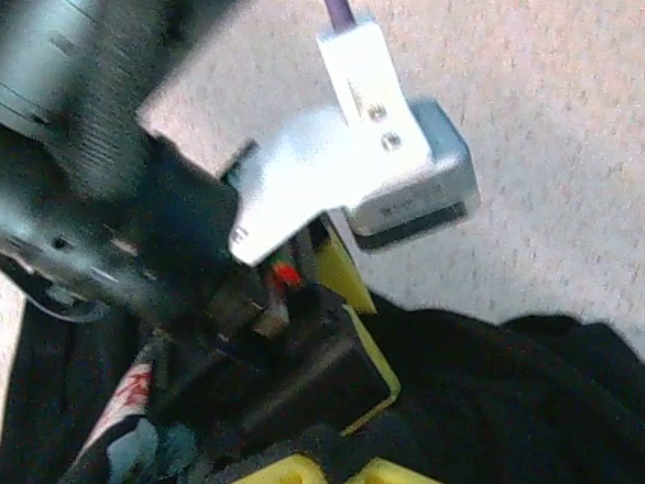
Q1. How far does the camera sit from pixel <113, 351>? [meters] No need to be exact.
A1. 0.33 metres.

Q2. the depth at pixel <533, 201>? [meters] No need to be exact.
A2. 0.37 metres.

Q3. What is the Euclidean distance between pixel <99, 175> and pixel <25, 480>? [meters] No need to be exact.
A3. 0.22 metres.

Q4. Am I right that pixel <497, 32> is closer to the camera than pixel <67, 276>, or not? Reply YES or NO.
A4. NO.

Q5. please estimate depth for pixel <99, 175>
[meters] No need to be exact.
A5. 0.16 metres.

Q6. Give me the direct distance from pixel <113, 351> to pixel <67, 276>. [meters] No need to be exact.
A6. 0.17 metres.

Q7. Is pixel <6, 62> more than 0.3 metres from where the picture was taken? Reply YES or NO.
A7. NO.

Q8. What depth does the camera see pixel <25, 480> at? [meters] No need to be exact.
A8. 0.30 metres.

